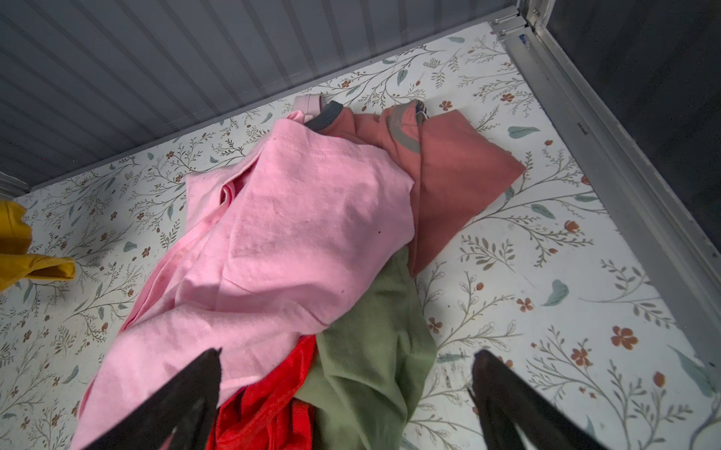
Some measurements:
For the hand to aim right at the cloth at pixel (364, 383), up or down according to its camera? Use a full sentence. In the wrist camera frame, the gripper points at the cloth at pixel (364, 383) by going down.
For alignment with the light pink garment at pixel (301, 218), what lateral step should the arm take in centimetres? Use a full sentence. Taken left-right from the claw, the light pink garment at pixel (301, 218) is located 3.5 cm left.
Tell me the sideways distance I'd have to cover to line up with the cloth at pixel (364, 383). Answer in centimetres. Use a full sentence. The arm's lateral step to align the jaws with the cloth at pixel (364, 383) is 1.4 cm right.
depth from camera for the cloth at pixel (364, 383)
Answer in centimetres. Use a full sentence. From the lens, the cloth at pixel (364, 383) is about 17.7 cm away.
